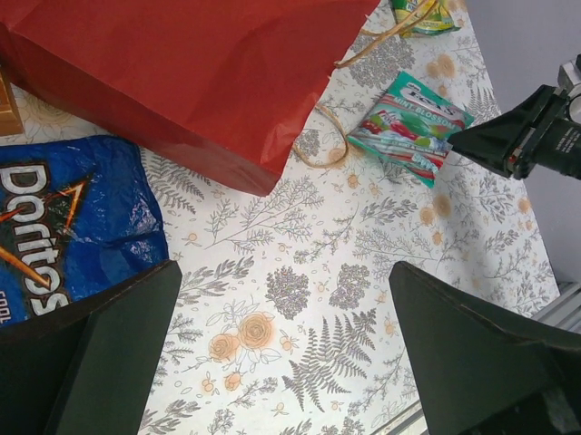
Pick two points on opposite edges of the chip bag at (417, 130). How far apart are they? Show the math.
Physical size ≈ 12.8 cm
Edges: (375, 105), (448, 150)
Size in pixels = √((448 - 375)² + (150 - 105)²) = 86 px
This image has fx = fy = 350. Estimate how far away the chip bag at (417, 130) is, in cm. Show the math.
Distance from the camera = focal length × physical size / size in pixels = 350 × 12.8 / 86 = 52.1 cm
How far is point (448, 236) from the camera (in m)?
0.56
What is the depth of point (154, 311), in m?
0.12
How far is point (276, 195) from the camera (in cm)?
43.7
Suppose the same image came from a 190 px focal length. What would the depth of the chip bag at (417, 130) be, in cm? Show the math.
Distance from the camera = focal length × physical size / size in pixels = 190 × 12.8 / 86 = 28.3 cm
